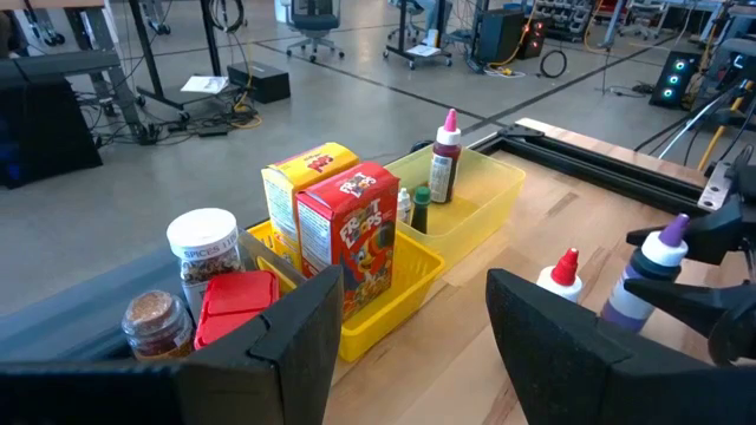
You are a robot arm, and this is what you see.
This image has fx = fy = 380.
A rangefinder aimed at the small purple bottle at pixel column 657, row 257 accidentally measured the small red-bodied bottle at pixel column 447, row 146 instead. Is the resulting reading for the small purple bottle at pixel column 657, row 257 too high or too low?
too high
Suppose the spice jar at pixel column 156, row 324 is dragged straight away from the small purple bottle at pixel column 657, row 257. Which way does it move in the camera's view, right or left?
left
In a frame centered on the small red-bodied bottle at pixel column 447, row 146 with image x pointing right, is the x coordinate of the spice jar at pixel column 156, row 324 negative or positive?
negative
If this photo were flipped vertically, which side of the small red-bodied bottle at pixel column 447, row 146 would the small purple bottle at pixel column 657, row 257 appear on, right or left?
right
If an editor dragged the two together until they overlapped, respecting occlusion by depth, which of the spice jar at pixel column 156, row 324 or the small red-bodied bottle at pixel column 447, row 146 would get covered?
the small red-bodied bottle
